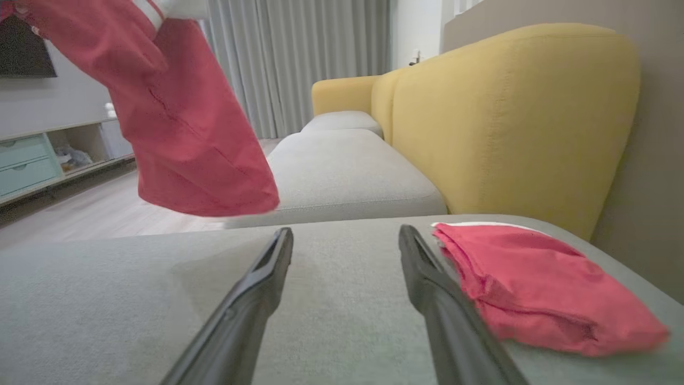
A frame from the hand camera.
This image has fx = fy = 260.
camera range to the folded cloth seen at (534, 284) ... 0.23 metres
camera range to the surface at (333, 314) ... 0.25 metres
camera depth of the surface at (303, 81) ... 3.32 metres
